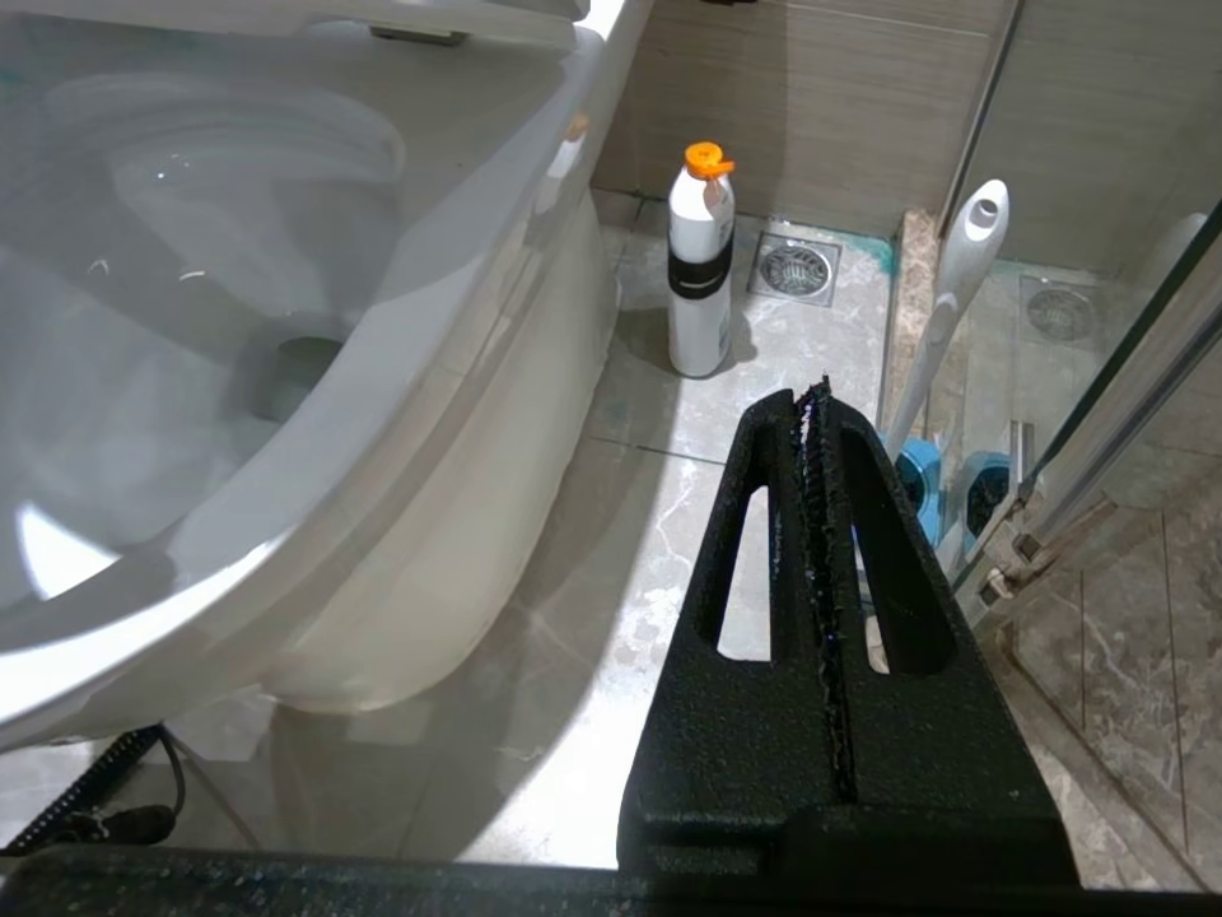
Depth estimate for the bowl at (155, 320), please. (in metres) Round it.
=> 0.58
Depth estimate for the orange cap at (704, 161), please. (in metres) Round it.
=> 0.68
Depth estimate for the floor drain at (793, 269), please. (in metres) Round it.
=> 0.99
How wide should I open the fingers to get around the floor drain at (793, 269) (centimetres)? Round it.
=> 10
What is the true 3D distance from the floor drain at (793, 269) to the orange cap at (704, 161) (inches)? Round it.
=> 13
